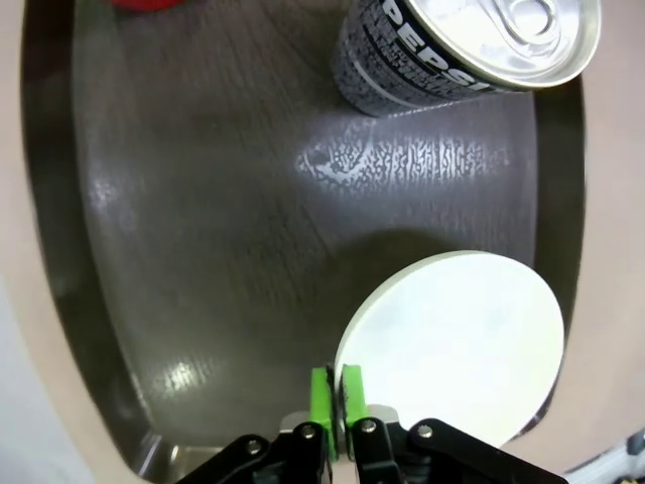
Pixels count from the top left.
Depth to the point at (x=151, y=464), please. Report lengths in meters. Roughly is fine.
0.20
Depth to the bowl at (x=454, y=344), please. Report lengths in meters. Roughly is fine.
0.15
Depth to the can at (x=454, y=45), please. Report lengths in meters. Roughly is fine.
0.06
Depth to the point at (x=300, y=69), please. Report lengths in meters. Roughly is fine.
0.16
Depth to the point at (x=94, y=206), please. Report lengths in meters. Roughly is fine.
0.16
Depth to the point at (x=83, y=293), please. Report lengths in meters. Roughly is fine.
0.17
